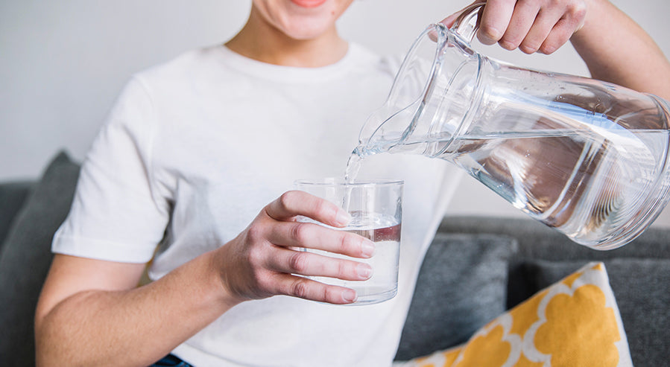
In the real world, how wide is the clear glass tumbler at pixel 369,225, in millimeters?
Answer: ~77 mm
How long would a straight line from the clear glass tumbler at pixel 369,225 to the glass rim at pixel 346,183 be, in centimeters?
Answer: ~4 cm
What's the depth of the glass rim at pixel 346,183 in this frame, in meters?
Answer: ~0.54 m
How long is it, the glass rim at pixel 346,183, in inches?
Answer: ~3 in
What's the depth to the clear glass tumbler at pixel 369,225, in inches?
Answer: ~21 in
